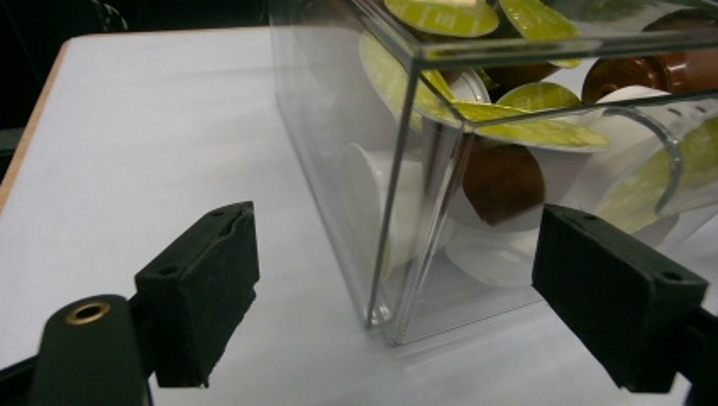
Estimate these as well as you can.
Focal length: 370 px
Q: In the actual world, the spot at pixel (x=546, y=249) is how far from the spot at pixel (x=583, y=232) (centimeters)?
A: 1.3cm
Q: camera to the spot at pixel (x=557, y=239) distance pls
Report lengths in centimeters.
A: 9.1cm, roughly.
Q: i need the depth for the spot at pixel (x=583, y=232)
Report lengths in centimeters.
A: Close to 8.4cm.
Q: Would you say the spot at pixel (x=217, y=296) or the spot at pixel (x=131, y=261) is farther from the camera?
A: The farther one is the spot at pixel (x=131, y=261).
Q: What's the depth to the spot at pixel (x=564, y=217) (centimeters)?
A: 9.1cm, roughly.
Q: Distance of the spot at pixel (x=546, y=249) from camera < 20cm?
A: Yep
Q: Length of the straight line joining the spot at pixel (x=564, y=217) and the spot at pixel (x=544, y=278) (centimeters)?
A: 1.7cm or so.
